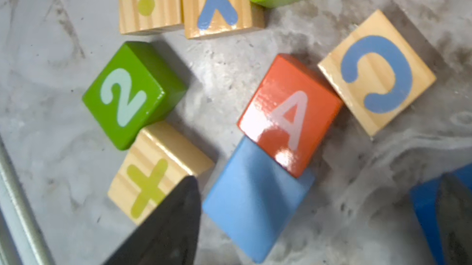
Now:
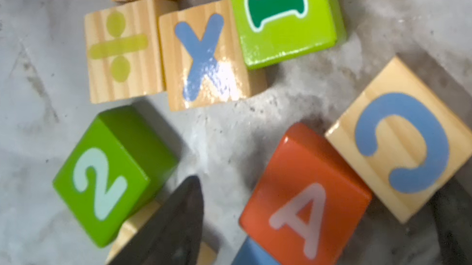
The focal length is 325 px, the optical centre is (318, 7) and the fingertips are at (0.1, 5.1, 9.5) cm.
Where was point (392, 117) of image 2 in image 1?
[370, 54]
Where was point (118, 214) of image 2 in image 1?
[137, 122]
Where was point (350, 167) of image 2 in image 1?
[332, 87]
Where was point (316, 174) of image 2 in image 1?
[301, 86]
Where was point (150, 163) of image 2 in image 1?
[165, 83]
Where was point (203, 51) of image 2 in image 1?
out of view
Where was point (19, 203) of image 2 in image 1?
[43, 127]
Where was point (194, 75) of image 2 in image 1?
[207, 9]
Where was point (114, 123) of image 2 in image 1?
[137, 50]
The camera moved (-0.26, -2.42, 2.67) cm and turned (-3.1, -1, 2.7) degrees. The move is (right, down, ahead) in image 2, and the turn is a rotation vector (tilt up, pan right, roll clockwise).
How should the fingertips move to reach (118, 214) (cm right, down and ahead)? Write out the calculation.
In image 1: (137, 122)
Lens distortion: small
Without the rotation = (137, 122) rotated by (3.1, 1, -2.7) degrees = (153, 110)
Disparity in y = 110 − 214 = -104 px
Pixels from centre = 110 − 7 = 103 px
Depth = (focal length × move down − pixels from centre × move ahead) / disparity = (325 × (-2.42) − 103 × 2.67) / (-104) = (-786.5 − 275.01) / (-104) = -1061.51 / (-104) = 10.2 cm
Right of the camera ≈ -6.3 cm
Down from the camera ≈ 6.1 cm
From the fingertips = (right, down, depth) − fingertips = (-6.3, 6.1, 10.2) − (0.1, 5.1, 9.5) = (-6.4, 1.0, 0.7) cm
Is that point where the fingertips would close? no
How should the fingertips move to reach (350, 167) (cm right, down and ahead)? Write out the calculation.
In image 1: (332, 87)
Lens distortion: small
Without the rotation = (332, 87) rotated by (3.1, 1, -2.7) degrees = (341, 68)
Disparity in y = 68 − 167 = -99 px
Pixels from centre = 68 − 7 = 61 px
Depth = (focal length × move down − pixels from centre × move ahead) / disparity = (325 × (-2.42) − 61 × 2.67) / (-99) = (-786.5 − 162.87) / (-99) = -949.37 / (-99) = 9.6 cm
Right of the camera ≈ 0.9 cm
Down from the camera ≈ 4.4 cm
From the fingertips = (right, down, depth) − fingertips = (0.9, 4.4, 9.6) − (0.1, 5.1, 9.5) = (0.8, -0.7, 0.1) cm
Is that point where the fingertips would close? yes
